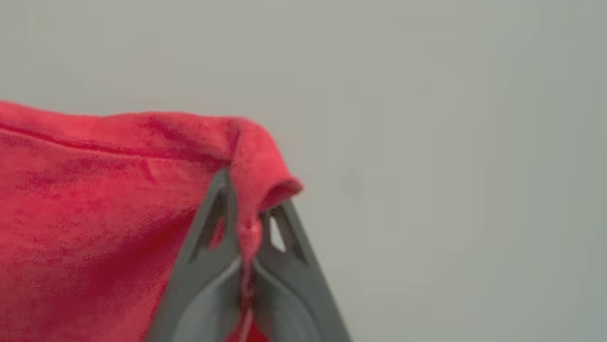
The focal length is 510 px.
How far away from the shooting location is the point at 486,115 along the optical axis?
15.05 inches

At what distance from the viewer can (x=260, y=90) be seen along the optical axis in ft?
1.297

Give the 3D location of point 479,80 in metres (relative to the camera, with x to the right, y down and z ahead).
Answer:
(0.122, -0.065, 0.377)

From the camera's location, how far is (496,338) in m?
0.455

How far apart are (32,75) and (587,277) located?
1.584ft

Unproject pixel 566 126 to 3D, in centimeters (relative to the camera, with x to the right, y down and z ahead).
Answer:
(18.0, -3.1, 38.0)

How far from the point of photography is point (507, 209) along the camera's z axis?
0.406m

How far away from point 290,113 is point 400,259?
0.151 m

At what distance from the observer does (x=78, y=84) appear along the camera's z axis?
1.375 feet

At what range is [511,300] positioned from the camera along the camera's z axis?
1.436 ft

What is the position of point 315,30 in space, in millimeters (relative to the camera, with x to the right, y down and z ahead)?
(8, -105, 380)

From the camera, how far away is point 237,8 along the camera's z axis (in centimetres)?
38.5

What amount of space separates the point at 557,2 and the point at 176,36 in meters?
0.282

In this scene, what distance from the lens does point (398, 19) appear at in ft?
1.226

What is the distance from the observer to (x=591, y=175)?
38.9 cm

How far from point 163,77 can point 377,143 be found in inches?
7.04

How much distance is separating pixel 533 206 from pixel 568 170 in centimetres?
3.5

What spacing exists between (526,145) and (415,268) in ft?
0.427
